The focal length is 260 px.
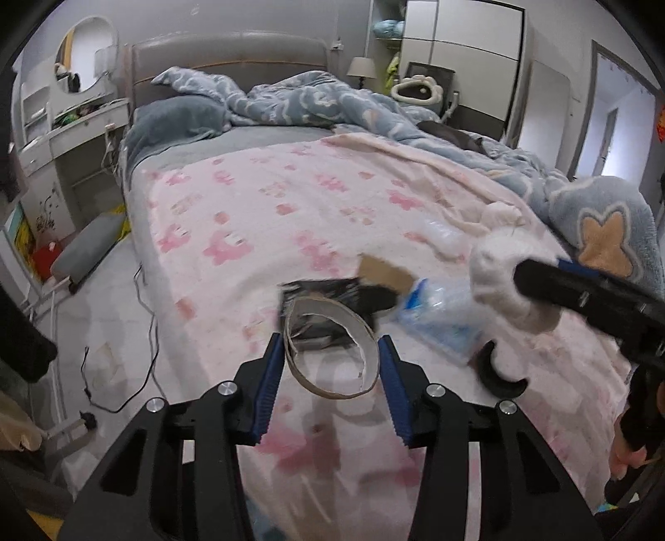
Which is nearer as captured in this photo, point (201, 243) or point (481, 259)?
point (481, 259)

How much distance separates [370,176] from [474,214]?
201mm

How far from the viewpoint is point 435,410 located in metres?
0.068

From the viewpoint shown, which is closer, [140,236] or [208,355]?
[208,355]

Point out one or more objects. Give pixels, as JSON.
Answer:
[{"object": "cardboard tape ring", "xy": [331, 346]}]

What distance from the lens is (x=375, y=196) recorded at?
38.1cm

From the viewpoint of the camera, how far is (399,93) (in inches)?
61.20

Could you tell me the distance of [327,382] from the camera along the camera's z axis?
16.1 centimetres

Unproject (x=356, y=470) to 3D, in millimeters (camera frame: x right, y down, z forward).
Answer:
(15, 115, 119)

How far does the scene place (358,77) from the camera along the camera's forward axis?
1.850m

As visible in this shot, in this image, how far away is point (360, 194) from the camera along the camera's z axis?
38.0 cm

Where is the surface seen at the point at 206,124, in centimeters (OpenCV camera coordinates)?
(-43.1, -52.4, 69.6)

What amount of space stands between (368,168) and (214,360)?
44.6 centimetres

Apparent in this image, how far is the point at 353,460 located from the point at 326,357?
7.6cm

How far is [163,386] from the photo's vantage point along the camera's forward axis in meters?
0.522

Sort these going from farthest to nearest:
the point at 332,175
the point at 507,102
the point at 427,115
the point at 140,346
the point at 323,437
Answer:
1. the point at 507,102
2. the point at 427,115
3. the point at 140,346
4. the point at 332,175
5. the point at 323,437

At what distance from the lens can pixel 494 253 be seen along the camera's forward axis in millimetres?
109

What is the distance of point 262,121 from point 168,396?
0.955 m
